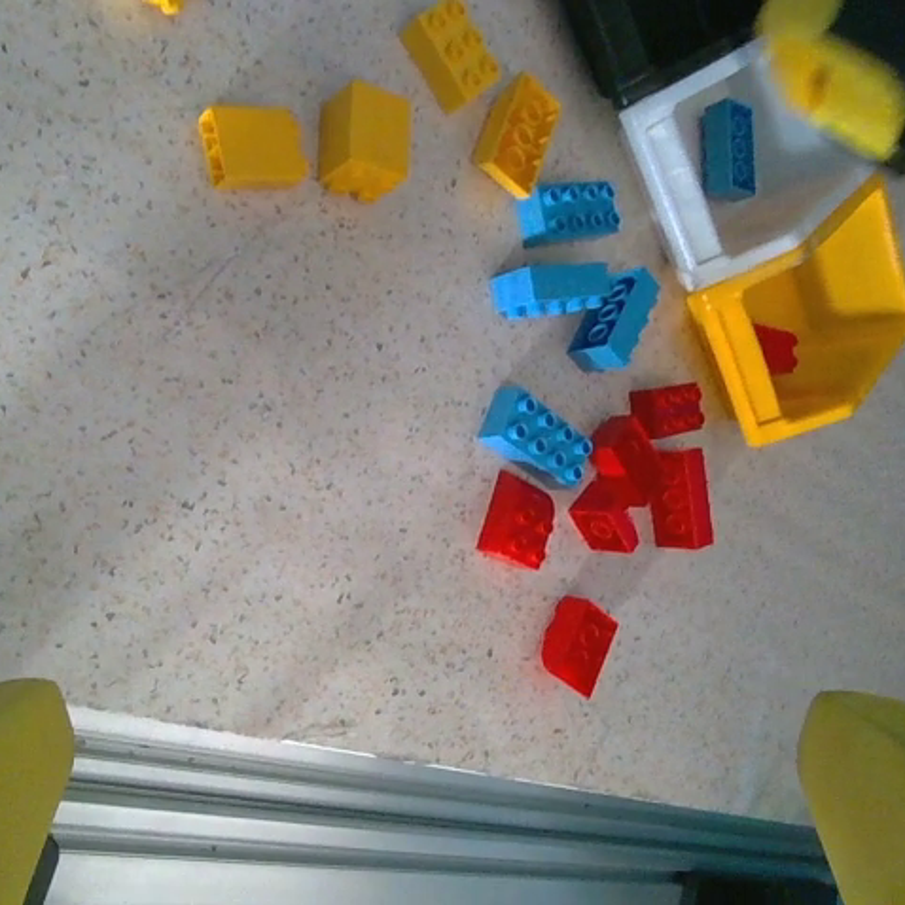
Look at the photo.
Say someone nudges the black bin at (650, 38) straight toward the middle of the picture. Would it slide right or left?
(A) left (B) right
A
If a marble started at the black bin at (650, 38) and rolled straight toward the right edge of the photo, would it cross the photo's centre line?
(A) no (B) yes
A
Suppose the picture is shown in a mirror. Does the blue brick at (727, 148) then appear on the left?
(A) no (B) yes
B
